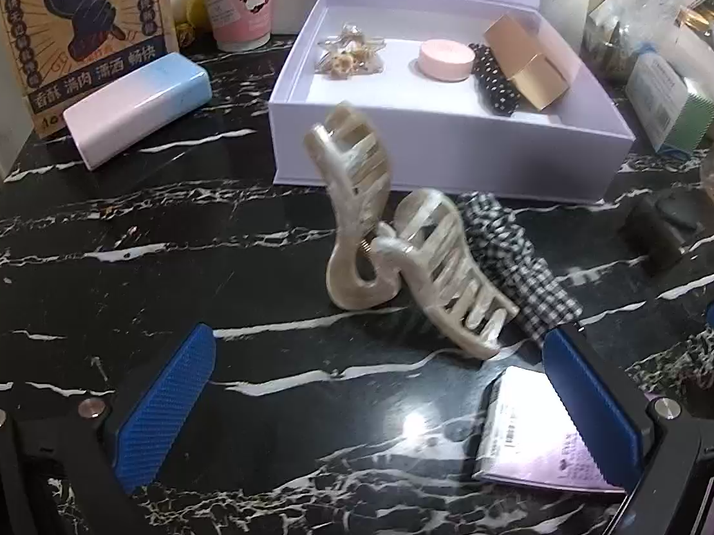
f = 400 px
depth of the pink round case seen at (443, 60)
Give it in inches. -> Looks like 12.6 inches.
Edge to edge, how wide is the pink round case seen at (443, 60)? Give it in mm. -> roughly 49 millimeters
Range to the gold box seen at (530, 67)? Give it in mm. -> It's 281 millimeters away.
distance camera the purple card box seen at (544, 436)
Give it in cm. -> Roughly 13.4 centimeters from the viewpoint.
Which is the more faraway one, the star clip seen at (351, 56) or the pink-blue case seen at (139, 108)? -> The star clip is farther.
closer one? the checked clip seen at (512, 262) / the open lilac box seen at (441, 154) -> The checked clip is closer.
